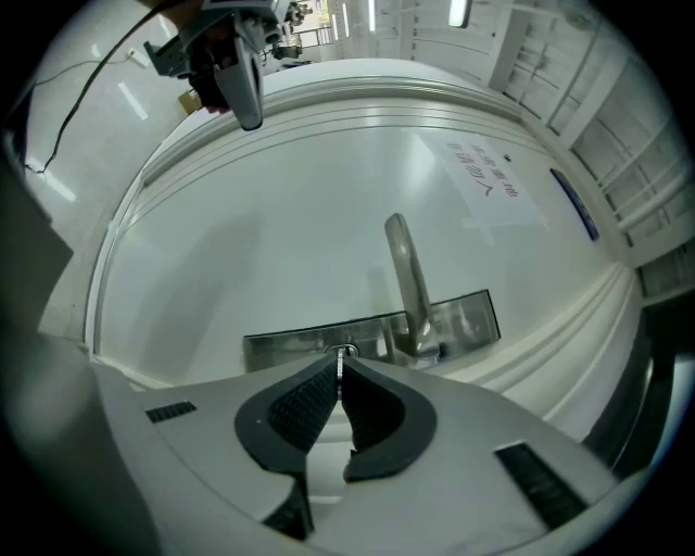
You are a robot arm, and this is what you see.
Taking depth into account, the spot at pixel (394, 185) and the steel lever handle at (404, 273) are 7.6 inches apart.
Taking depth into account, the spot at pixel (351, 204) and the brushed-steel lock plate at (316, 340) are 7.9 inches apart.
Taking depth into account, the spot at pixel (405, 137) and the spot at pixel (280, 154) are 11.4 inches apart.
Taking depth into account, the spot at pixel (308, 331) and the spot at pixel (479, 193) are 14.7 inches apart.
